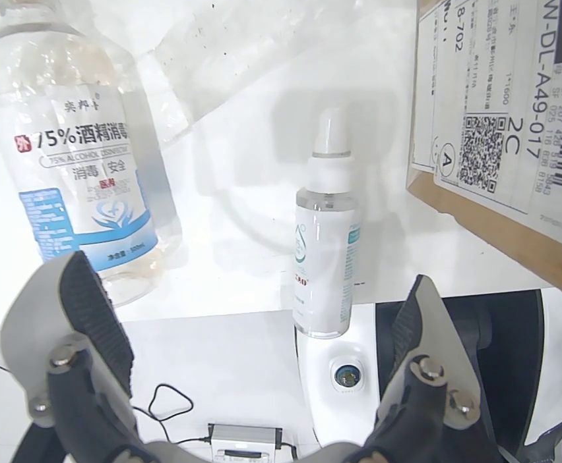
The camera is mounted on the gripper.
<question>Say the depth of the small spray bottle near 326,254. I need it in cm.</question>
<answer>18.6</answer>
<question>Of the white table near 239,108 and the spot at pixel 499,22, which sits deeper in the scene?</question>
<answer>white table near 239,108</answer>
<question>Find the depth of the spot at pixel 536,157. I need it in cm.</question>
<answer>9.8</answer>
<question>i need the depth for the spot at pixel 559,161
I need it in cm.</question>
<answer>8.9</answer>
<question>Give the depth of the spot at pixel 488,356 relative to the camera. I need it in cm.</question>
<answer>68.6</answer>
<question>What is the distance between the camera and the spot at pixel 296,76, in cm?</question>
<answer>18.7</answer>
